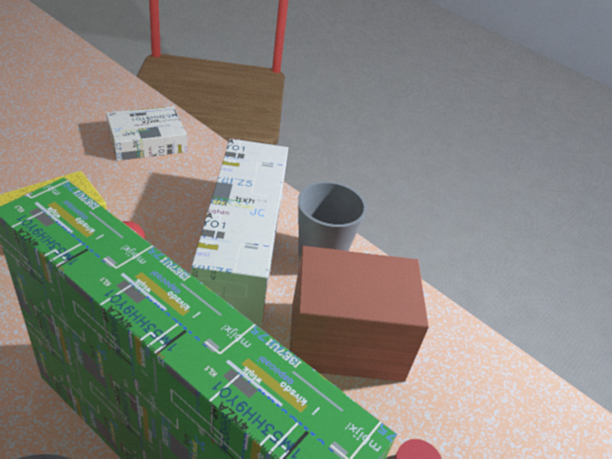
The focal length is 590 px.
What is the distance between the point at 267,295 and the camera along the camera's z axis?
24.42 inches

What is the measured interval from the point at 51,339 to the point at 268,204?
0.839ft

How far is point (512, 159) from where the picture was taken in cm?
253.7

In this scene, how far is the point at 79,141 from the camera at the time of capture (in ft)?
2.537

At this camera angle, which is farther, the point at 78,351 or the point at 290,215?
the point at 290,215

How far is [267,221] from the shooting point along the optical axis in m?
0.595

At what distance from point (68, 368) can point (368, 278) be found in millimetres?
262

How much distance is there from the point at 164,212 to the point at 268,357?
1.321 ft

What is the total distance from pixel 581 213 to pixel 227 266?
2.116m

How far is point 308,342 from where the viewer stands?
525 millimetres

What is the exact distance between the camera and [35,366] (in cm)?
52.3

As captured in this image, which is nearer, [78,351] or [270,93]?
[78,351]

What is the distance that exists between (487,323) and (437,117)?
121.1cm

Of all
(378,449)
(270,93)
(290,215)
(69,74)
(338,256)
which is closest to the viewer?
(378,449)

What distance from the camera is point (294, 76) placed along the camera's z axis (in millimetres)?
2829

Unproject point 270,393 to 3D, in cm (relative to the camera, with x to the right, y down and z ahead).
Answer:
(-1.9, 8.7, 31.2)

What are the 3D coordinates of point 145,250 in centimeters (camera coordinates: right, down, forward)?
(-10.3, 1.3, 37.7)

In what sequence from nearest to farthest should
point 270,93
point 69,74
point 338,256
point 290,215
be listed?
point 338,256, point 290,215, point 69,74, point 270,93

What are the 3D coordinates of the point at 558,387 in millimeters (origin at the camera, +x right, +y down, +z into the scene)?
(250, 156, 581)

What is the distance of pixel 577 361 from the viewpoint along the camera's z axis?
1.756 meters

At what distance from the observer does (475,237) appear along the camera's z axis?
6.950ft

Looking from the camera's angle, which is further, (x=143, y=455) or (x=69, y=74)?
(x=69, y=74)

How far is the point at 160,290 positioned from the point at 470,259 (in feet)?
5.904
